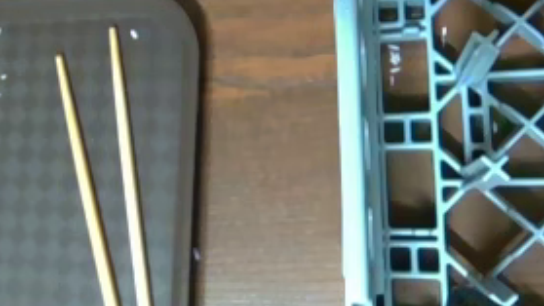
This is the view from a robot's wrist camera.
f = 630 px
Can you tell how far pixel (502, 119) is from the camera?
Close to 34.4 cm.
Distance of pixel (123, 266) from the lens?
38.4 cm, roughly.
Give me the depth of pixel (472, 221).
Somewhere near 34.9 cm.
